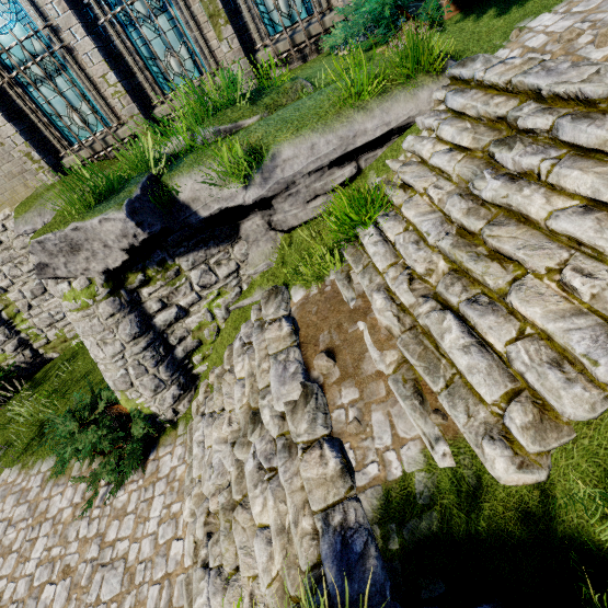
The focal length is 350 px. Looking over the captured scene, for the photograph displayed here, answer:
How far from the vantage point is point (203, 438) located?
252 inches

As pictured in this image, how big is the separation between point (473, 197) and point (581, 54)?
1.75 meters

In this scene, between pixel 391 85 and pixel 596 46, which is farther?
pixel 391 85

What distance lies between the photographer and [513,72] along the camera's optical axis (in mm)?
3963

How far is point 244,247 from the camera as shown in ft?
23.1

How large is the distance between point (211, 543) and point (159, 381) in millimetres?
3316

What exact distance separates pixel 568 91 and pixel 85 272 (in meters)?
7.11

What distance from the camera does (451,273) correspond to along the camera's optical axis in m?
3.83

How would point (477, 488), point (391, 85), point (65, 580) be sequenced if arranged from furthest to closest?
point (65, 580), point (391, 85), point (477, 488)

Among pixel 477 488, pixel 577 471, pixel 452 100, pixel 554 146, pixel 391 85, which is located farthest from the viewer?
pixel 391 85

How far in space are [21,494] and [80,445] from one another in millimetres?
2652

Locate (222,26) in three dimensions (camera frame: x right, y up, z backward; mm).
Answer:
(-1844, 6340, -7934)

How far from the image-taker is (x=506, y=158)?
359 cm

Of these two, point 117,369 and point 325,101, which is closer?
point 325,101

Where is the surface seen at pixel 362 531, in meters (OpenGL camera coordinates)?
(0.52, -2.01, -3.13)

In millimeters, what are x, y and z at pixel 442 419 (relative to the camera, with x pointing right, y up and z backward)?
(1309, -1085, -3302)

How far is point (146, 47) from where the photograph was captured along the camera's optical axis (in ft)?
27.8

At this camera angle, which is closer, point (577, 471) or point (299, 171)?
point (577, 471)

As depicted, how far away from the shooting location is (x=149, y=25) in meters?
8.23

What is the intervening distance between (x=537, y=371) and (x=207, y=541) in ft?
16.1

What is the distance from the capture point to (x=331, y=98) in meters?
5.57

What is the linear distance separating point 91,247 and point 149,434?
394cm

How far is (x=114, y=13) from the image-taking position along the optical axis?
7.82 m
